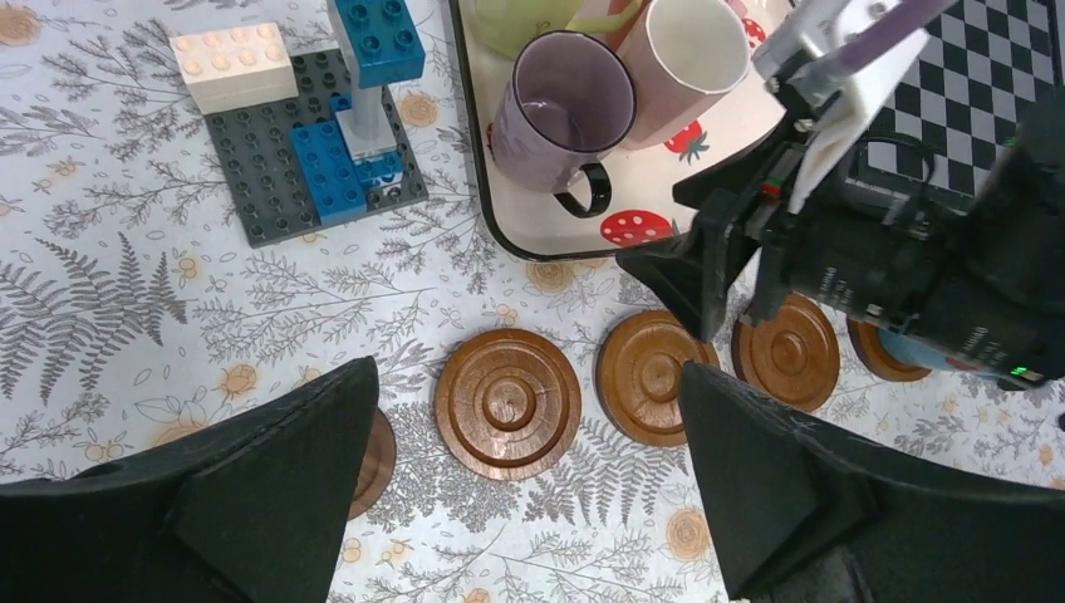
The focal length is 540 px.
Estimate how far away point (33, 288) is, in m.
0.328
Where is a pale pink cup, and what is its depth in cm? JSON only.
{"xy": [686, 50], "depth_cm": 40.7}
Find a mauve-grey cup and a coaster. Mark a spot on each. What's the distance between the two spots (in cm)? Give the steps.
Mauve-grey cup: at (567, 106), depth ≈ 43.8 cm
Coaster: at (508, 388), depth ≈ 39.8 cm
Gap in the image plane ≈ 22.8 cm
Depth gap = 43.8 − 39.8 = 4.0 cm
Total distance = √(gap in the image plane² + depth gap²) = √(22.8² + 4.0²) = 23.1 cm
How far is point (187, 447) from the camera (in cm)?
8.3
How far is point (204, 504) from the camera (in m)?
0.069
